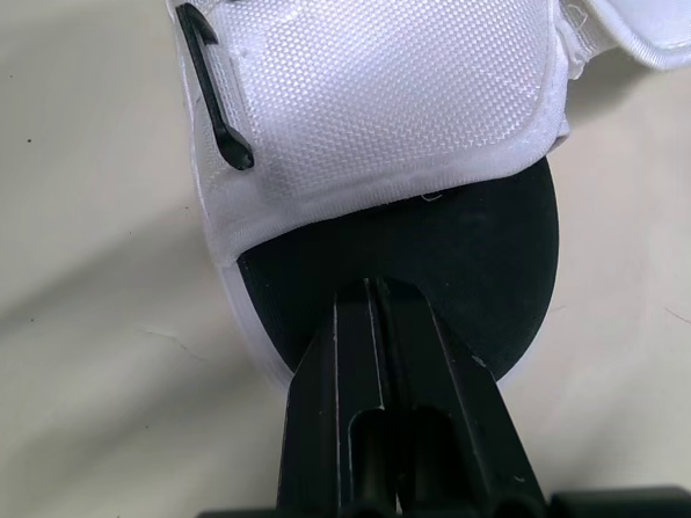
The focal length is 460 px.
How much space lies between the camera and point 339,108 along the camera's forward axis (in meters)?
0.090

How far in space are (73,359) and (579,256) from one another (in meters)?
0.131

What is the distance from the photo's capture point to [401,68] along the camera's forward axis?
0.304ft

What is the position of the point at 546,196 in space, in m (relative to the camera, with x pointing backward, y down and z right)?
(-0.116, -0.016, 0.051)

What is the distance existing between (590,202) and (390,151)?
0.078 m

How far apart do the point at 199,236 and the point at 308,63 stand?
52mm

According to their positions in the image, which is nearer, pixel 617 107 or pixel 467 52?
pixel 467 52

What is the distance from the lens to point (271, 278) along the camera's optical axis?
0.104 meters

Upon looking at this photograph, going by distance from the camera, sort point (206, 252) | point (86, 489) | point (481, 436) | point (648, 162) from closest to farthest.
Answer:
point (481, 436)
point (86, 489)
point (206, 252)
point (648, 162)

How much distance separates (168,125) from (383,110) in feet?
0.234

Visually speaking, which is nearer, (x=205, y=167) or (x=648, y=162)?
(x=205, y=167)

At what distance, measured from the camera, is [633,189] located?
14.1 centimetres

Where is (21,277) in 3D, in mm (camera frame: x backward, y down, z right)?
(-107, 5, -79)

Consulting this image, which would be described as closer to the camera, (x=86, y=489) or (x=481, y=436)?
(x=481, y=436)

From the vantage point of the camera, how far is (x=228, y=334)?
0.106 m

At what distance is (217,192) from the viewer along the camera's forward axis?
0.311 ft

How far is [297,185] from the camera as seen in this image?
0.294ft

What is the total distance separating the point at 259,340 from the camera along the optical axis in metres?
0.104

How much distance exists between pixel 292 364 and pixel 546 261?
68mm

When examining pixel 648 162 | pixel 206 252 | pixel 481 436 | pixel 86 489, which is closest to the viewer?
pixel 481 436

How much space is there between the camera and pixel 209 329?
0.106m

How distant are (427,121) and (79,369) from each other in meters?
0.094

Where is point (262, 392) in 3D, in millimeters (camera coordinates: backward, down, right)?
(-102, 30, -19)
